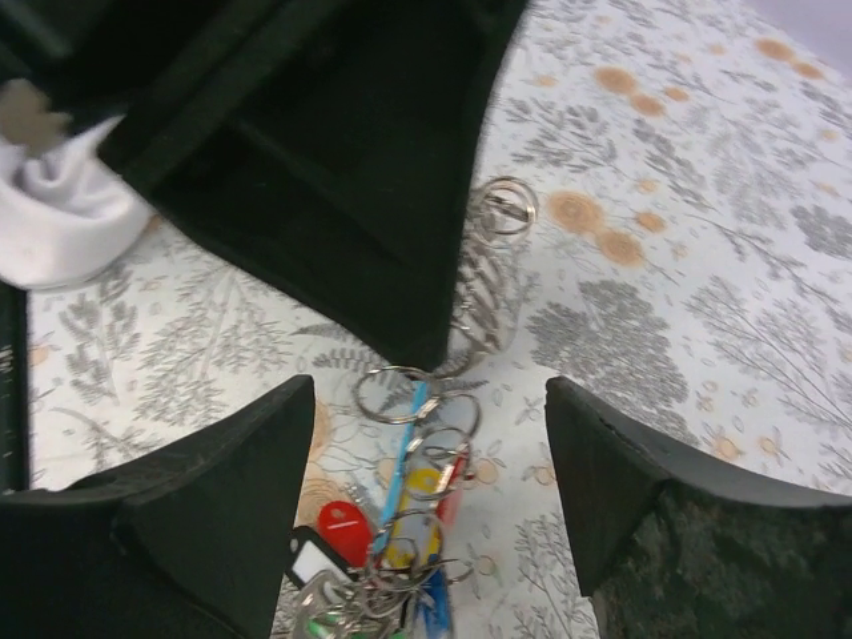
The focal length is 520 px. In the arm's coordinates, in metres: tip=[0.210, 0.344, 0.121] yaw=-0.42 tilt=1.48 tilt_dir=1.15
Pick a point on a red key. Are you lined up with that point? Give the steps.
Red key: at (341, 522)
Going straight down, the gripper lands at: (428, 390)
Gap right in the image ≈ -0.030 m
Gap up in the image ≈ -0.009 m
Image right, in the arm's axes = (cos(yaw), sin(yaw)) = (cos(-0.42), sin(-0.42)) = (0.913, -0.408)
Image up, in the arm's axes = (-sin(yaw), cos(yaw)) = (0.408, 0.913)
Move = gap right * image right + gap up * image up = -0.030 * (0.913, -0.408) + (-0.009) * (0.408, 0.913) = (-0.031, 0.004) m
New position = tip + move = (0.210, 0.344) + (-0.031, 0.004) = (0.179, 0.348) m
Distance to move = sqrt((-0.031)^2 + 0.004^2) = 0.031 m
Lined up (within 0.02 m)? 0.031 >= 0.02, so no
